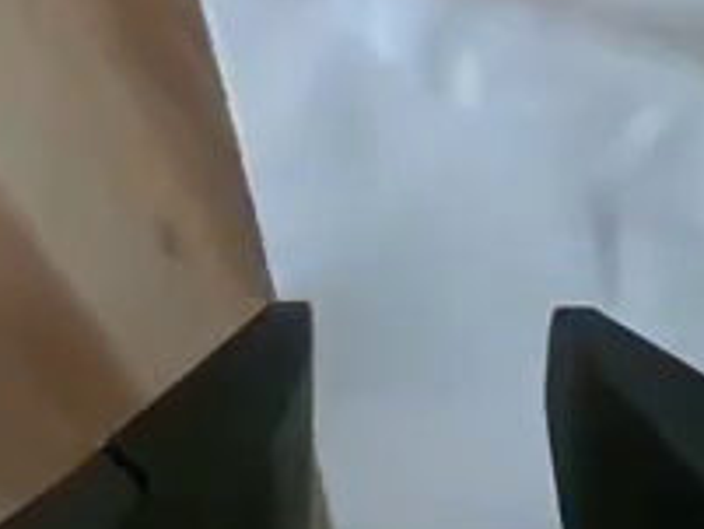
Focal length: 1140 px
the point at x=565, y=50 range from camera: 5.9 inches
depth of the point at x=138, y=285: 7.2 inches
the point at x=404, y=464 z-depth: 7.7 inches
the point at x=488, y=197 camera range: 6.6 inches
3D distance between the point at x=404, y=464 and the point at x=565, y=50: 3.1 inches
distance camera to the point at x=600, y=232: 6.6 inches
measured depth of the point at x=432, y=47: 5.9 inches
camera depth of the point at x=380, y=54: 6.0 inches
